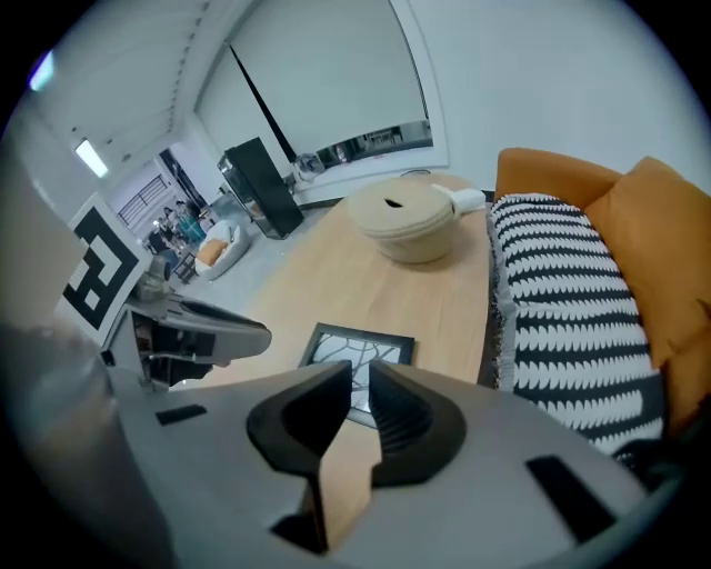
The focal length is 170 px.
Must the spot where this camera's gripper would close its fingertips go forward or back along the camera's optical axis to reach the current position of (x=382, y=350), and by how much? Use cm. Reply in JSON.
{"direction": "forward", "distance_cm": 9.6}

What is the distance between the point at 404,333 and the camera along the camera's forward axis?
215mm

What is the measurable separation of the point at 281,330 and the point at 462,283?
32.3cm

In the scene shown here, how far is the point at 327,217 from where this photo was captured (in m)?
0.56

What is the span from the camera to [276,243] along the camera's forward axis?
1.74 metres

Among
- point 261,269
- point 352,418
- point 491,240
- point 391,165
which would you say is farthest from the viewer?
point 261,269

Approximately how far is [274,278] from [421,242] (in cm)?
36.8

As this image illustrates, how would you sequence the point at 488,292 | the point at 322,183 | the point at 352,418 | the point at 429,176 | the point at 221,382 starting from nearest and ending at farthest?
the point at 352,418 < the point at 488,292 < the point at 221,382 < the point at 429,176 < the point at 322,183

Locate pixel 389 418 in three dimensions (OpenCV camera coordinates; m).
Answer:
(0.018, 0.081, 0.083)

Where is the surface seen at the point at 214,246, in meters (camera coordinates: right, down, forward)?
(-1.931, -0.479, 1.797)

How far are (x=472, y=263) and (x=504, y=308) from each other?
13.1cm

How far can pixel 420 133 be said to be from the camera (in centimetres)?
112.2

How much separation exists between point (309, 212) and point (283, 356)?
2.08 m

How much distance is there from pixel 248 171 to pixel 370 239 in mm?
1637

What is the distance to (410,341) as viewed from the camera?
0.20 meters

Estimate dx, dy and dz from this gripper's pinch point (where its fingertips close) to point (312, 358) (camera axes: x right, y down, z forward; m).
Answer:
(-0.062, 0.059, 0.121)

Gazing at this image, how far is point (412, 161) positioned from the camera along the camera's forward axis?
1.08 metres

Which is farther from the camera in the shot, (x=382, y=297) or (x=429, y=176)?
(x=429, y=176)

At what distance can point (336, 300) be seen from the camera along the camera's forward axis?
0.30m

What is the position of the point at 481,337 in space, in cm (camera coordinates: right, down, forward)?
(15.1, 6.9, 17.5)

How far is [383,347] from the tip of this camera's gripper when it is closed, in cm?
11.0

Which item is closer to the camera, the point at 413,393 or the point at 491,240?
the point at 413,393

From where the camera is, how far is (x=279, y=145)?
161.8 centimetres

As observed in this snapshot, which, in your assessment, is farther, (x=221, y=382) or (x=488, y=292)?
(x=221, y=382)

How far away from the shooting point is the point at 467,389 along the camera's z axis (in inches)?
2.45

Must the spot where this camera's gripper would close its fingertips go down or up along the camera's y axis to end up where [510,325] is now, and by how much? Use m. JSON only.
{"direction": "down", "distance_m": 0.029}

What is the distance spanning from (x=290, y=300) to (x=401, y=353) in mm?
250
